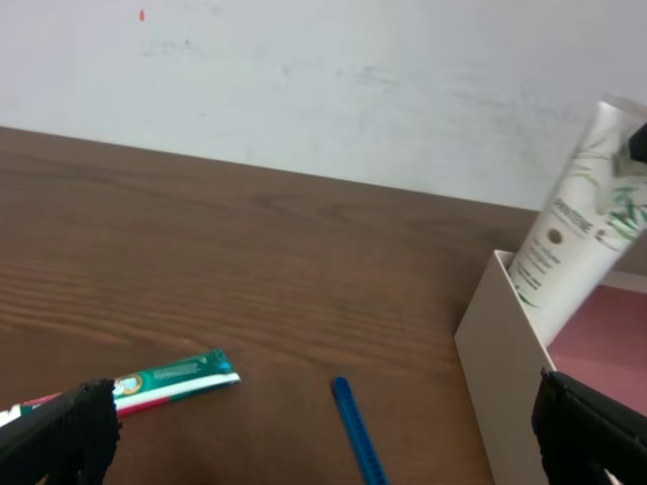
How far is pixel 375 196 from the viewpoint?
59.0 centimetres

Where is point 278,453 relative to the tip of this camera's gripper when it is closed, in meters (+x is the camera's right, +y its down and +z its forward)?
(-0.025, 0.091, 0.162)

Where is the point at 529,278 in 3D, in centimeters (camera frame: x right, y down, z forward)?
(13.3, 2.3, 28.4)

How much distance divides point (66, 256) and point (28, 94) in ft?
0.995

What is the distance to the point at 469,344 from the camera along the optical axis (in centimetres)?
33.9

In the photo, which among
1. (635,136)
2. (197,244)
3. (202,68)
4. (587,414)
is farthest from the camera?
(202,68)

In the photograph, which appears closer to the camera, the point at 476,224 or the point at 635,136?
the point at 635,136

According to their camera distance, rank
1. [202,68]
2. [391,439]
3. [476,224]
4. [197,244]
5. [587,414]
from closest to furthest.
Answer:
[587,414]
[391,439]
[197,244]
[202,68]
[476,224]

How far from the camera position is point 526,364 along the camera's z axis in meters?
0.256

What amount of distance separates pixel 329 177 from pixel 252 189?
12.4cm

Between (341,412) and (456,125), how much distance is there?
0.426 metres

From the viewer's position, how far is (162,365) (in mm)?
279

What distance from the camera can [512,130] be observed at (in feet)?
1.913

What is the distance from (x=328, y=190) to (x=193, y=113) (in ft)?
0.656

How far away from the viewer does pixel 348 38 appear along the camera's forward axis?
0.518 meters

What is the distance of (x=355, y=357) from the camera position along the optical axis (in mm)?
334

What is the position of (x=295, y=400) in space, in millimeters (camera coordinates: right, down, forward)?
(-19, 105, 291)

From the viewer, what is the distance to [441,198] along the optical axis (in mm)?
626

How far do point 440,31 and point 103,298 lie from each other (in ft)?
1.516

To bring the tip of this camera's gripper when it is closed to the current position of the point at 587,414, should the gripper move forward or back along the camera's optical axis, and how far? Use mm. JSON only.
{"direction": "back", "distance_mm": 21}

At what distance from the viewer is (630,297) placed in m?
0.337

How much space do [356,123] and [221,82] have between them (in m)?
0.178

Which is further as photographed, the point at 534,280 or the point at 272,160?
the point at 272,160

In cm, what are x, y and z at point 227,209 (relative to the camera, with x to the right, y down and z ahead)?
(-10.8, -3.7, 48.9)

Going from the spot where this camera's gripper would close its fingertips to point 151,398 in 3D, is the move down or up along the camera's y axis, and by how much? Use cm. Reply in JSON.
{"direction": "down", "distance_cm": 5.9}

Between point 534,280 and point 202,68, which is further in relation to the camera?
point 202,68

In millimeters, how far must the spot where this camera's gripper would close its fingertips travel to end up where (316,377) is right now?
224
